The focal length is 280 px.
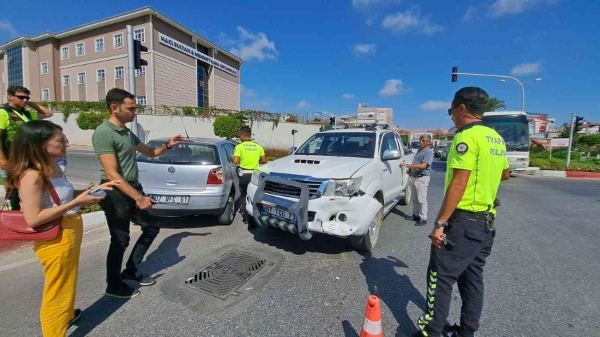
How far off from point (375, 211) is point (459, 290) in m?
1.59

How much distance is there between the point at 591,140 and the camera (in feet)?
84.6

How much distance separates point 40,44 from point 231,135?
3049cm

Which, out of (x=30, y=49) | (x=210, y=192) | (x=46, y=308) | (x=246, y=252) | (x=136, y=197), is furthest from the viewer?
(x=30, y=49)

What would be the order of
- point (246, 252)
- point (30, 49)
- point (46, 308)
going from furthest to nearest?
point (30, 49)
point (246, 252)
point (46, 308)

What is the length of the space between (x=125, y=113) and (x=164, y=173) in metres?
2.04

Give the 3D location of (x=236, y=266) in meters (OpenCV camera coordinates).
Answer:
(-0.79, 1.22, 3.48)

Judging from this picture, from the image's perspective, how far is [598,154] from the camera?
2470 centimetres

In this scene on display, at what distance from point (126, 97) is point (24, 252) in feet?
9.68

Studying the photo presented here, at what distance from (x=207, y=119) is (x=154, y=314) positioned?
2451 centimetres

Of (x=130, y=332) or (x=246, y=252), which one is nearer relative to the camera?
(x=130, y=332)

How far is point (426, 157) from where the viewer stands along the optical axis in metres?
5.27

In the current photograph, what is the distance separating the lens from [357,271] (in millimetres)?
3406

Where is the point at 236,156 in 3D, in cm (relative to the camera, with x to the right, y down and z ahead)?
(-120, -23, 526)

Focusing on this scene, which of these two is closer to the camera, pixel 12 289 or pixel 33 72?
pixel 12 289

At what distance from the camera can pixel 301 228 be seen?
3.46 metres

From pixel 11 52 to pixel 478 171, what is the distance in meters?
54.2

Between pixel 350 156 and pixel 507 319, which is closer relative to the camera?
pixel 507 319

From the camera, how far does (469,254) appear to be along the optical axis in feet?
6.66

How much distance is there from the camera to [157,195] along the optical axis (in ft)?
14.8

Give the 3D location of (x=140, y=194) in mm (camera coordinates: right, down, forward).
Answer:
(-1579, 256, 2756)

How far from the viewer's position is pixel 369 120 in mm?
54875

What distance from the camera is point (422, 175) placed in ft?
17.6
